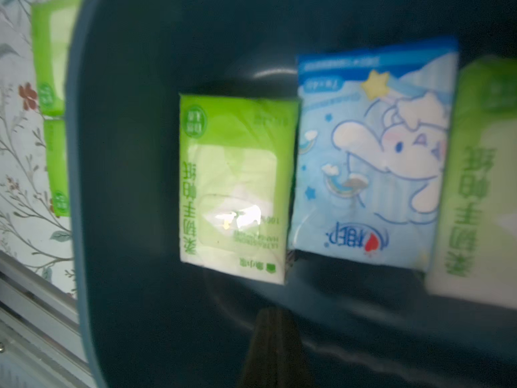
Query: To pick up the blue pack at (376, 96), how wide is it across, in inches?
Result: 1.9 in
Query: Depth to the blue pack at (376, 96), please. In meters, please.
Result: 0.075 m
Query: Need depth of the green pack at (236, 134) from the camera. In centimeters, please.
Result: 8.7 cm
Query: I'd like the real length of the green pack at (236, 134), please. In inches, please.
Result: 2.6 in
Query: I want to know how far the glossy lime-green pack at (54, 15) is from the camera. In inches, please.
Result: 4.3 in
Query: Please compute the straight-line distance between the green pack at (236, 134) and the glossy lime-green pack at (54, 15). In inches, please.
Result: 4.5 in
